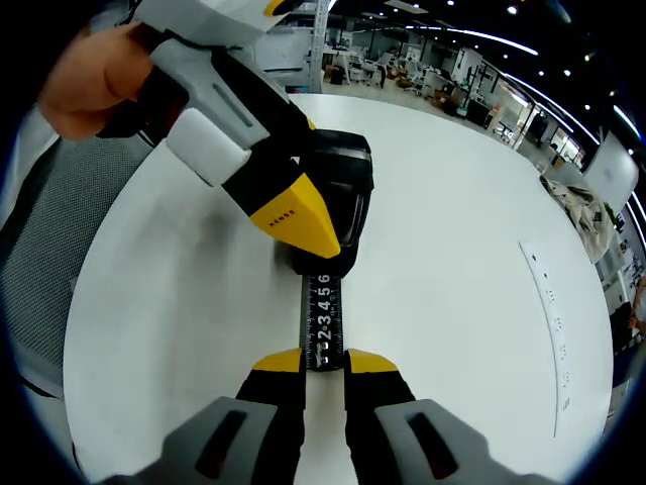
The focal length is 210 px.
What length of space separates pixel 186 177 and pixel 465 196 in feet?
1.221

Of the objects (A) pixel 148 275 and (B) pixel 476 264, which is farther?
(B) pixel 476 264

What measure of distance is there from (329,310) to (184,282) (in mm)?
118

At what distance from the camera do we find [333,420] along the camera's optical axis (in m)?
0.104

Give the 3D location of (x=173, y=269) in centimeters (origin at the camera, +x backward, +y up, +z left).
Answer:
(-14.8, -1.6, 13.2)

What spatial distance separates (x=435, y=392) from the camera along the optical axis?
4.54 inches

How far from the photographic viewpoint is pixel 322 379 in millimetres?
119

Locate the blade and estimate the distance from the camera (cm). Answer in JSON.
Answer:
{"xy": [323, 308], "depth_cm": 13.1}

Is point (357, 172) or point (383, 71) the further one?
point (383, 71)

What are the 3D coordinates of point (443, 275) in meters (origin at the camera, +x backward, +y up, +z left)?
(-0.171, -0.023, -0.105)

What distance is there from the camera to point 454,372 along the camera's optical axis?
0.124 meters

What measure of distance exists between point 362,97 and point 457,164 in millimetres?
3251

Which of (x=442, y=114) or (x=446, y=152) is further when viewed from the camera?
(x=442, y=114)

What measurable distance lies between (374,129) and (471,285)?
0.293m

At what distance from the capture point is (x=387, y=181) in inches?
9.31

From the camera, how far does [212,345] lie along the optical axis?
12.2 cm

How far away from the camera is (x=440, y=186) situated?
249mm

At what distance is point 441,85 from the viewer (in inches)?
123.34
